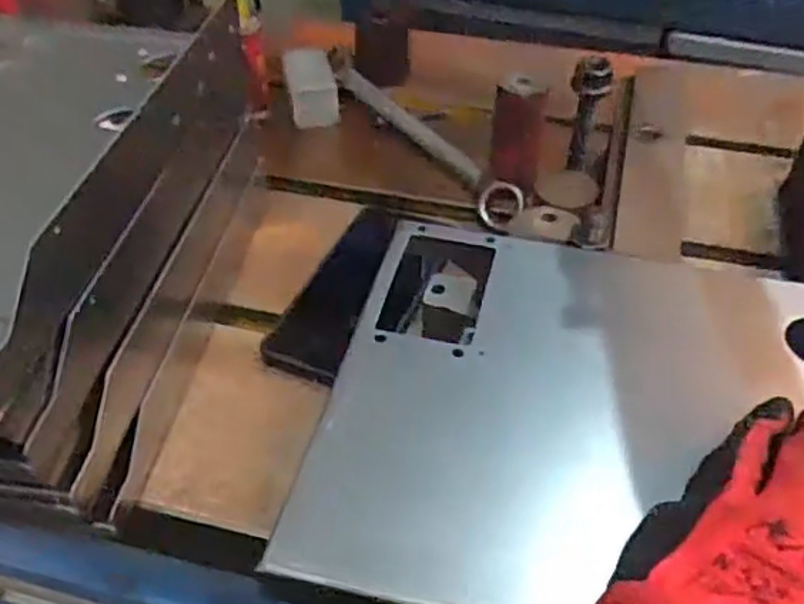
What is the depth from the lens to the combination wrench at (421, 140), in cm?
69.0
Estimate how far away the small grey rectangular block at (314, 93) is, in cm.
73.8
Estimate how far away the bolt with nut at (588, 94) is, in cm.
54.9
